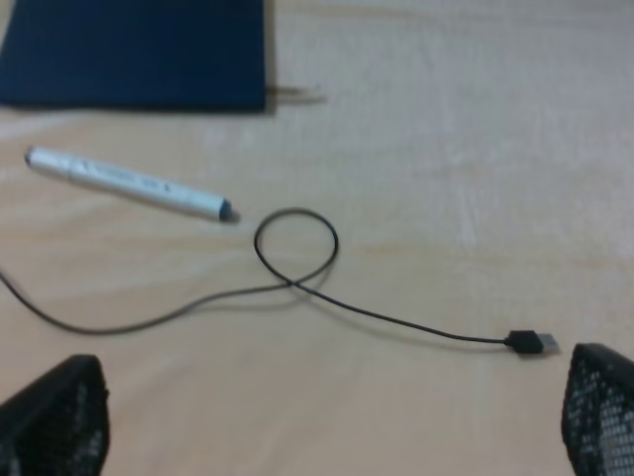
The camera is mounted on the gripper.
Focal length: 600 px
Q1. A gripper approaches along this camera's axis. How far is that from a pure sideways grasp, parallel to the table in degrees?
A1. 56 degrees

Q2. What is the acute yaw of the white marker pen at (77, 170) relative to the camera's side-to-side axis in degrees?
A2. 16 degrees

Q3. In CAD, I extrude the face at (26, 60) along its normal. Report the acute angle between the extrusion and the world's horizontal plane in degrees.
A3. 89 degrees

